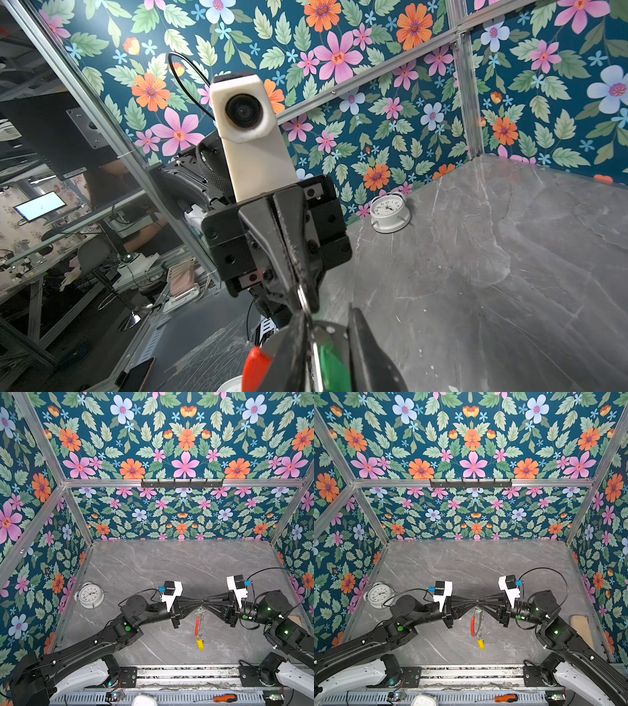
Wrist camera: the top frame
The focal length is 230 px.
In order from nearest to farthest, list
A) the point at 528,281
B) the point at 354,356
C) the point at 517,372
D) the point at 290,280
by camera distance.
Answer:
the point at 354,356 → the point at 290,280 → the point at 517,372 → the point at 528,281

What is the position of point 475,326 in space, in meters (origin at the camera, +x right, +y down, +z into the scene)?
(0.266, 0.200, 0.358)

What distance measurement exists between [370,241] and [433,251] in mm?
171

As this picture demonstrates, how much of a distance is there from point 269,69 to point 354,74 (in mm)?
255

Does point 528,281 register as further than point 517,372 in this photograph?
Yes

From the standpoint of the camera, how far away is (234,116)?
0.141 metres

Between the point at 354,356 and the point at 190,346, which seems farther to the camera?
the point at 190,346

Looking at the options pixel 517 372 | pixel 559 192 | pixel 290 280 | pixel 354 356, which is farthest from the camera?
pixel 559 192

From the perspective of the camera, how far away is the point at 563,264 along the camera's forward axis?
0.370m

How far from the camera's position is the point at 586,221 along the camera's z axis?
40.8cm

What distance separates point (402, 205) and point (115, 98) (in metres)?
0.817

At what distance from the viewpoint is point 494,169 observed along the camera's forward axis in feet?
2.165

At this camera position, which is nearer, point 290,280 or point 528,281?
point 290,280

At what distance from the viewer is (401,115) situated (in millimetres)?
745

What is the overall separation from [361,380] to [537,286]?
487 millimetres

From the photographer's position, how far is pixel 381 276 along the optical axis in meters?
0.525

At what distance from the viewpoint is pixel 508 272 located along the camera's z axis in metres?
0.402

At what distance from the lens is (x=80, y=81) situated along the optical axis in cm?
57.8

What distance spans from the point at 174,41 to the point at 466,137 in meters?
0.965

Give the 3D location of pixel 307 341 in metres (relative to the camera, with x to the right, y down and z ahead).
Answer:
(-0.002, 0.048, 0.081)

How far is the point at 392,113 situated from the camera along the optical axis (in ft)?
2.426

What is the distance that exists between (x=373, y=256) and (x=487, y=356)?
29.5 cm

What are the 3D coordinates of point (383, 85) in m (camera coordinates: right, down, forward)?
(0.225, -0.334, 0.705)
